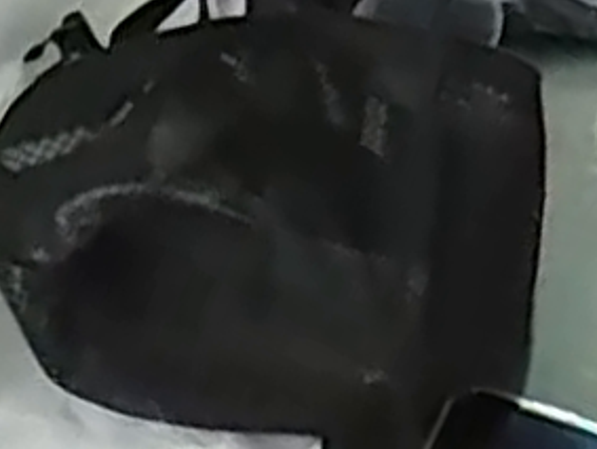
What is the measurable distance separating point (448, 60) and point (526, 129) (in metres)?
0.044

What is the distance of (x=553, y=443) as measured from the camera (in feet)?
1.707

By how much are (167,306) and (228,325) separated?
0.024 metres

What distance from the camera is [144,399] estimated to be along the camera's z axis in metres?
0.542

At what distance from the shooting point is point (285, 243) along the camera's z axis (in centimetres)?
53.8

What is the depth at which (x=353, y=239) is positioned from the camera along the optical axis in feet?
1.755

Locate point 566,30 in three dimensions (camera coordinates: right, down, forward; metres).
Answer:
(0.122, -0.089, 0.651)

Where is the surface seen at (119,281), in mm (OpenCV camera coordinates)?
(-65, 21, 527)

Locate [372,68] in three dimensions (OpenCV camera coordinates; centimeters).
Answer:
(2.7, -5.6, 51.9)

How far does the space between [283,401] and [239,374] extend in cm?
1.9

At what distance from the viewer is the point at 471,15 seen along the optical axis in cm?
64.7

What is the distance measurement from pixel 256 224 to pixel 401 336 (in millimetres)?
69

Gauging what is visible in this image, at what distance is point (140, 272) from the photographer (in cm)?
52.7

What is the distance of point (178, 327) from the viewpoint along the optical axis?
0.528m

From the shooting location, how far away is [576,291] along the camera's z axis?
57.5 cm

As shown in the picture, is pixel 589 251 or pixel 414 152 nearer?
pixel 414 152

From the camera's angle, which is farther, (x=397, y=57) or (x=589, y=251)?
(x=589, y=251)

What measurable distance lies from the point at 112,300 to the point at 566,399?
0.173 meters

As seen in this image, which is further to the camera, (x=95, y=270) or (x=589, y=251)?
(x=589, y=251)

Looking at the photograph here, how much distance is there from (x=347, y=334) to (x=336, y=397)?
0.079 ft

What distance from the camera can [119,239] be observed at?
1.724 ft
